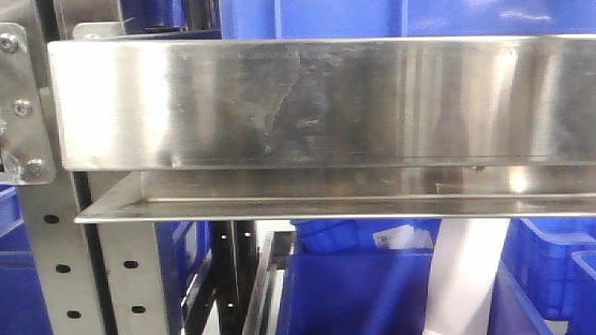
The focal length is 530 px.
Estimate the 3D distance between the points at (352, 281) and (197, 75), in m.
0.686
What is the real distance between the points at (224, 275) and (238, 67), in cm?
106.7
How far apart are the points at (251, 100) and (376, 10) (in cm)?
8.3
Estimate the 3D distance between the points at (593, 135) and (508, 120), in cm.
4.7
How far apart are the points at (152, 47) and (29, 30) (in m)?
0.171
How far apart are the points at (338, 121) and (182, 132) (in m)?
0.084
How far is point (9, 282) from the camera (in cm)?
90.7
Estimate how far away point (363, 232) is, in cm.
92.8
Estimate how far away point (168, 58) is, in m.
0.276
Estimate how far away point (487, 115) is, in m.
0.283
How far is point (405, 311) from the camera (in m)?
0.920
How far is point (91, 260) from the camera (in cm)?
46.3
